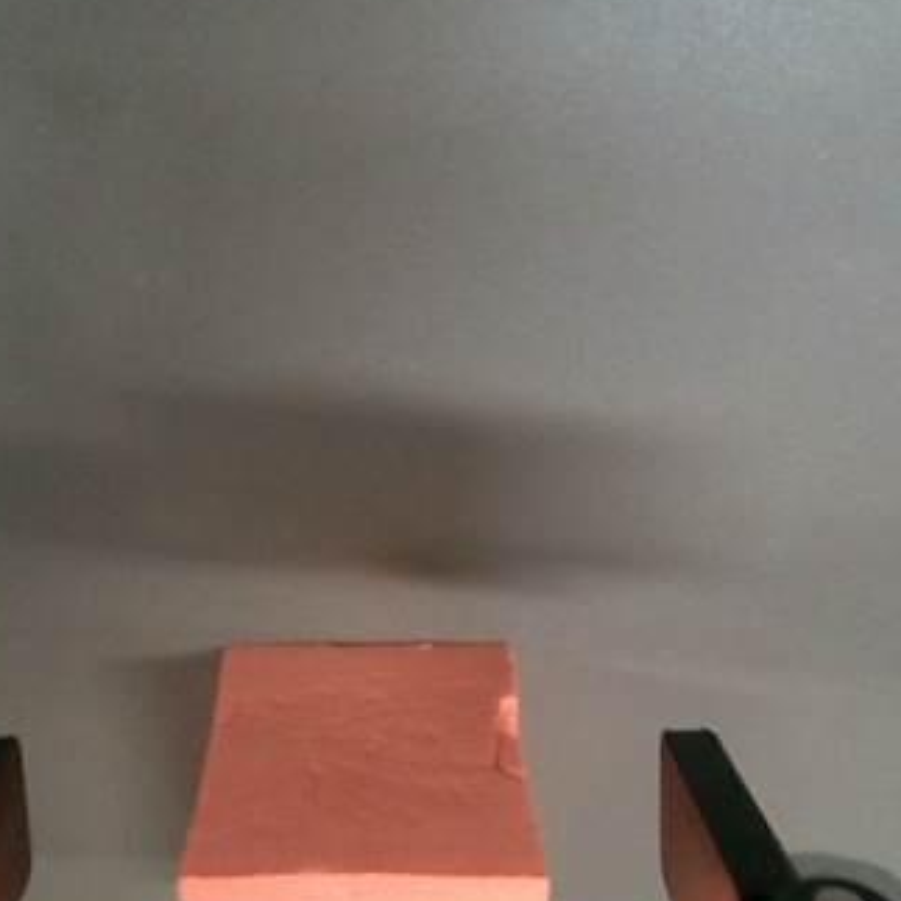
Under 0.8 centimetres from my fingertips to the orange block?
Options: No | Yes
No
